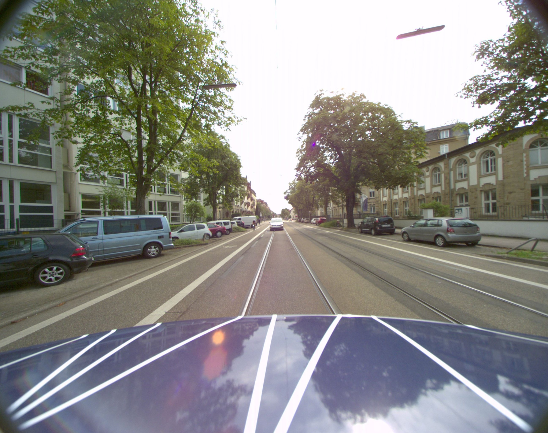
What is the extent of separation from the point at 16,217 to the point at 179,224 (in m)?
15.1

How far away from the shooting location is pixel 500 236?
36.3ft

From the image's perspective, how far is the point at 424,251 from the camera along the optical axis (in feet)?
29.1

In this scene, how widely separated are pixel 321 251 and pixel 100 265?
9962mm

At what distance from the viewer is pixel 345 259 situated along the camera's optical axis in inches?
293

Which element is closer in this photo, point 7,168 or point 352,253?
point 352,253

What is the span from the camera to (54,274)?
5211mm

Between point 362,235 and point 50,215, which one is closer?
point 50,215

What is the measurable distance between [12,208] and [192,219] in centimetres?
1801

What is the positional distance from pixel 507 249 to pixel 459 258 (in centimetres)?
330

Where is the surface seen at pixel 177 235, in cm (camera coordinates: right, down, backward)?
(-702, 121, -1377)

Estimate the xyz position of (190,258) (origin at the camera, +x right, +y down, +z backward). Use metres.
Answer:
(-3.94, 1.85, -8.97)

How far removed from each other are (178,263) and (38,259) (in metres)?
3.74

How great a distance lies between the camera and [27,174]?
36.8 ft

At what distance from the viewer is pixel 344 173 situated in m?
21.9

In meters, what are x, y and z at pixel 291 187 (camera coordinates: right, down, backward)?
(6.12, -11.42, -70.53)

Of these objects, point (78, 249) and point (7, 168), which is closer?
point (78, 249)

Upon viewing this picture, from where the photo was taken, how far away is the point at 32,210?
1141 cm

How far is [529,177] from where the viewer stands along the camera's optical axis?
49.4 feet

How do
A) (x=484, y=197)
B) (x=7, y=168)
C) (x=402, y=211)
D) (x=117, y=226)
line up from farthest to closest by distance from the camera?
(x=402, y=211) → (x=484, y=197) → (x=7, y=168) → (x=117, y=226)

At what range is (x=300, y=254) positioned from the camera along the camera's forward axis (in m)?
8.81

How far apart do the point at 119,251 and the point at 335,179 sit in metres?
23.0

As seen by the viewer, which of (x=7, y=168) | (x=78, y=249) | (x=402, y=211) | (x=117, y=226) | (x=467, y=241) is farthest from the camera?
(x=402, y=211)
